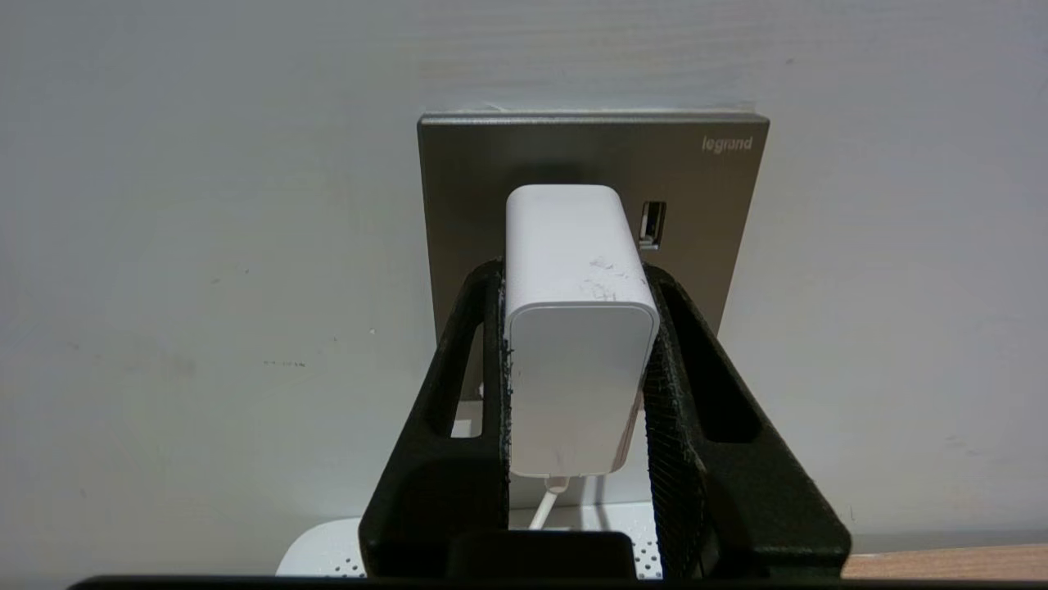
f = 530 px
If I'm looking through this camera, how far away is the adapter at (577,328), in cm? 11.1
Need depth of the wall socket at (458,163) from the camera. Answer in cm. 13.6
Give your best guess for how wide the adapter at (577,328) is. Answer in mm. 32
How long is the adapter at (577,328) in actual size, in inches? 3.0
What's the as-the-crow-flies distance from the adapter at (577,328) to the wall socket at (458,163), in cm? 5.6
